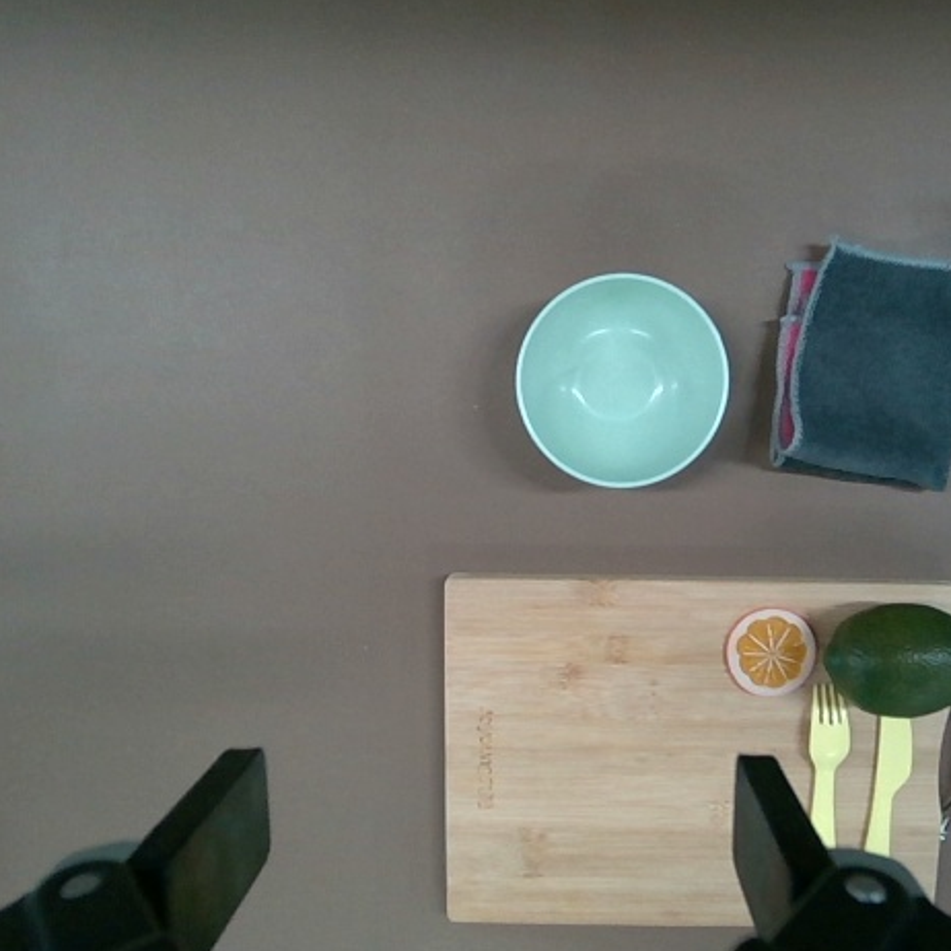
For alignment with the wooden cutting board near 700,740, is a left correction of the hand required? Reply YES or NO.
NO
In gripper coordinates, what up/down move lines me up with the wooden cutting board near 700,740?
The TCP, moving up or down in the gripper's own frame to center on the wooden cutting board near 700,740, needs to go 14.6 centimetres down.
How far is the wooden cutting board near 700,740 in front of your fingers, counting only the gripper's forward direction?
Along the tool axis, the wooden cutting board near 700,740 sits beyond the tool tip by 33.6 centimetres.
